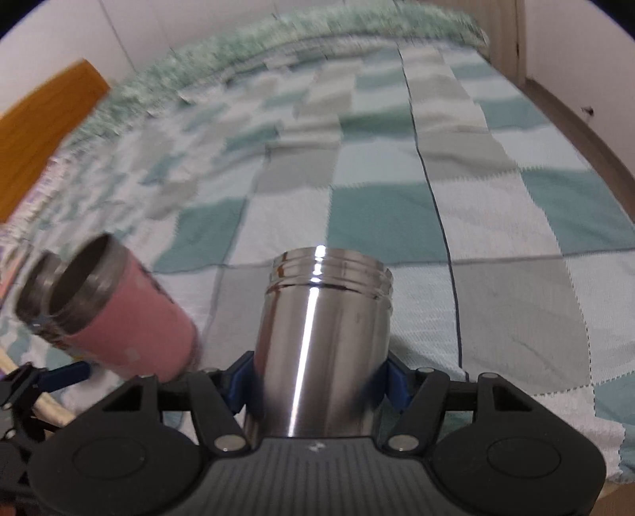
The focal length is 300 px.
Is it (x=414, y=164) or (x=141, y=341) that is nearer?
(x=141, y=341)

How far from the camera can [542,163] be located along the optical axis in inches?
8.83

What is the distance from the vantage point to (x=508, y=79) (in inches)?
55.02

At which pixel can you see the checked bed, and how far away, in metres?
[496,222], 0.216 metres

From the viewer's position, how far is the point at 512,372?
15.4cm

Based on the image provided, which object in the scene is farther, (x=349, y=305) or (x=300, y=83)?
(x=300, y=83)

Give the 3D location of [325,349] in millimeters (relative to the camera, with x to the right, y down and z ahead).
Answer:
(2, 23, 107)

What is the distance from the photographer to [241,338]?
22.5cm

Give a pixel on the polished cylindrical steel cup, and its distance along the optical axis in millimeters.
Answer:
[322, 345], 107 millimeters

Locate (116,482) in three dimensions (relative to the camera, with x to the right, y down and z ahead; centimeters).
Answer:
(-3.9, 3.7, 3.7)

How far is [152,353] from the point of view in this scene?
0.607 ft

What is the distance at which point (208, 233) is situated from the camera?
12.27 inches

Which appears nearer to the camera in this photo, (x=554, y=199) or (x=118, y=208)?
(x=554, y=199)

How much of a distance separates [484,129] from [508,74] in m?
2.06

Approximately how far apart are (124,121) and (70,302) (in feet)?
3.88

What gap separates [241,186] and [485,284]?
0.30 metres

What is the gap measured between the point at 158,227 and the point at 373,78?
48.0cm

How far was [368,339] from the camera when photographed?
11.2 centimetres

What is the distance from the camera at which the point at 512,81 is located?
139.3 cm
